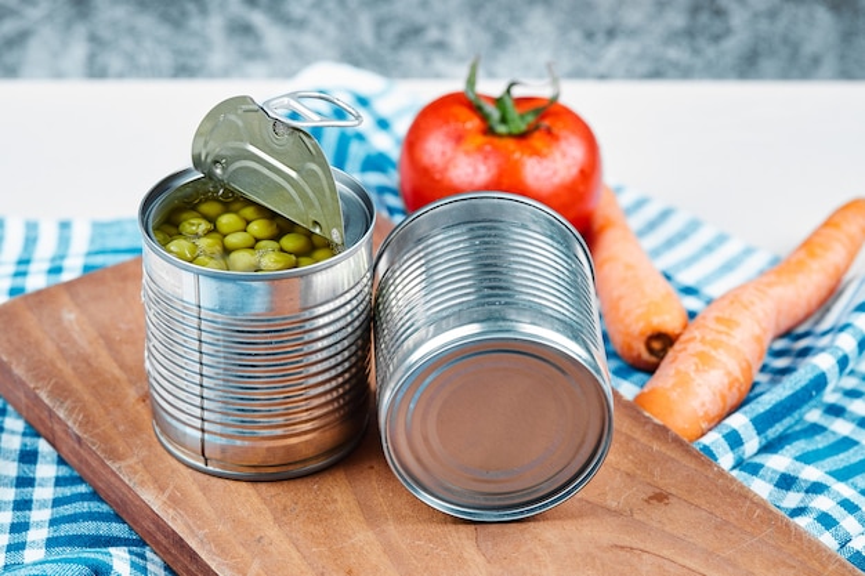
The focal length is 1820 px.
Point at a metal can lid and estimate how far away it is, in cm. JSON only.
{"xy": [498, 423], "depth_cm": 56.6}
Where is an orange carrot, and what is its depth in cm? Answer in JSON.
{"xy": [632, 290], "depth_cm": 72.6}
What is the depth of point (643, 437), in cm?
62.8
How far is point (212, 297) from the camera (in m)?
0.559
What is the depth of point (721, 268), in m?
0.792
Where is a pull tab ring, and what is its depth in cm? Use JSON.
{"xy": [308, 112], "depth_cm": 57.0}
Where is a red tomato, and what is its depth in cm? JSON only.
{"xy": [502, 158], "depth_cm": 74.4}
